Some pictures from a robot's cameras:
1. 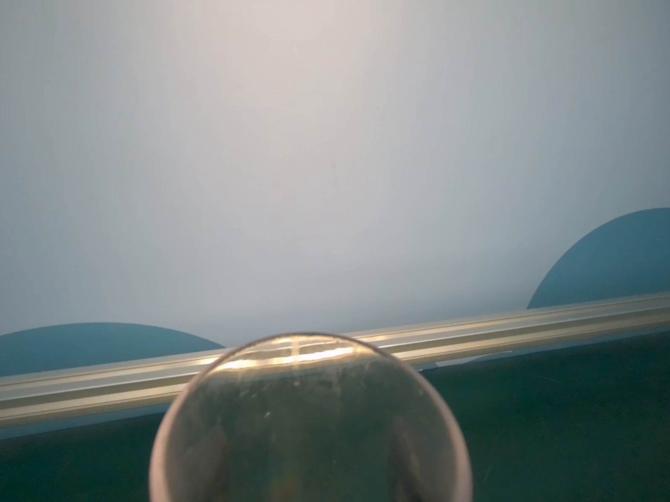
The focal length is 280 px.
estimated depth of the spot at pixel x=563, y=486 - 26.3 cm
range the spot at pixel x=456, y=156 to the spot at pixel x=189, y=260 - 27.0 cm
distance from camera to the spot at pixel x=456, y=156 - 29.5 cm
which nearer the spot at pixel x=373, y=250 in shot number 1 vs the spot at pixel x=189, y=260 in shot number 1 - the spot at pixel x=189, y=260 in shot number 1
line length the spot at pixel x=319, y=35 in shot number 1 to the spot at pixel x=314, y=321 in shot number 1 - 23.7 cm
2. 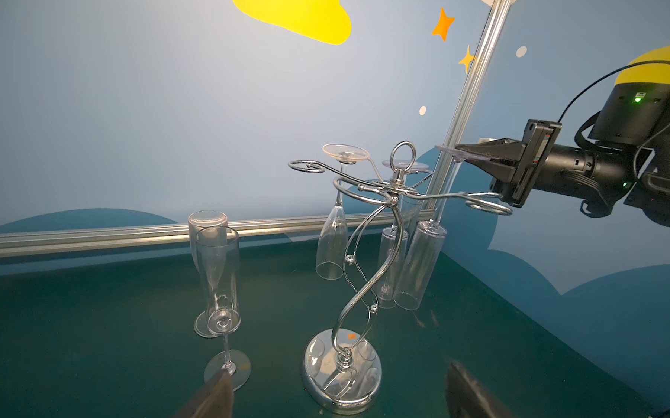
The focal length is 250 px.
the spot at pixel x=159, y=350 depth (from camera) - 39.4 cm
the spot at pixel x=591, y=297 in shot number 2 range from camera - 58.7 cm
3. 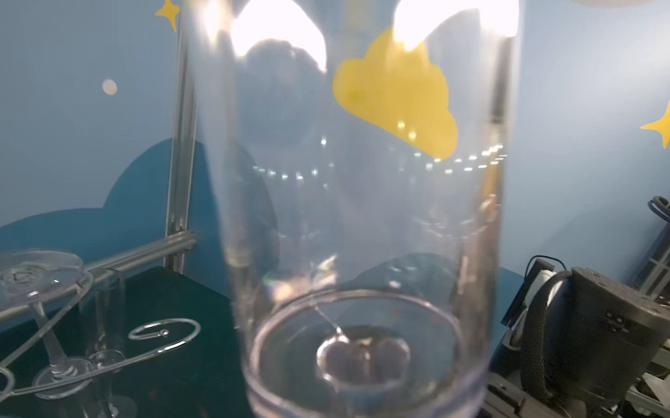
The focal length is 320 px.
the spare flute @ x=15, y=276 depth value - 26.1 cm
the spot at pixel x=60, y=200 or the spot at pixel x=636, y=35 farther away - the spot at pixel x=60, y=200
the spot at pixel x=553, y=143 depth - 57.3 cm
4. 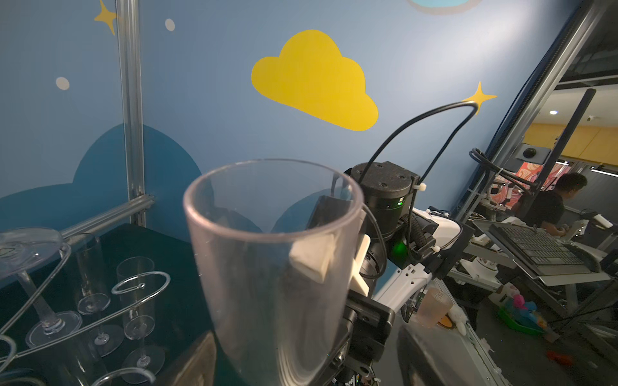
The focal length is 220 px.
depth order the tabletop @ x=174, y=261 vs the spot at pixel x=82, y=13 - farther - the tabletop @ x=174, y=261
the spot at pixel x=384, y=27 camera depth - 52.4 cm
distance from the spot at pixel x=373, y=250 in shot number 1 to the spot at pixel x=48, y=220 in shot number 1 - 28.4 cm
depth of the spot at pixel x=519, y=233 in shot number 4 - 60.1 cm
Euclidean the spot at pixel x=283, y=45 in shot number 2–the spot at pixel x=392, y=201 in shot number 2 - 43.9 cm
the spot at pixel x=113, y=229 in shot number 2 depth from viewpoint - 51.8 cm
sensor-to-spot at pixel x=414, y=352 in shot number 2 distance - 48.0 cm
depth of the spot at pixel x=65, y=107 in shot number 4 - 49.3 cm
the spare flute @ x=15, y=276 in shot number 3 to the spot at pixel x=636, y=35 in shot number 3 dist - 83.7 cm
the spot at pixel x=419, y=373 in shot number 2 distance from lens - 44.2 cm
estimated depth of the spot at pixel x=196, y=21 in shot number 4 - 55.6 cm
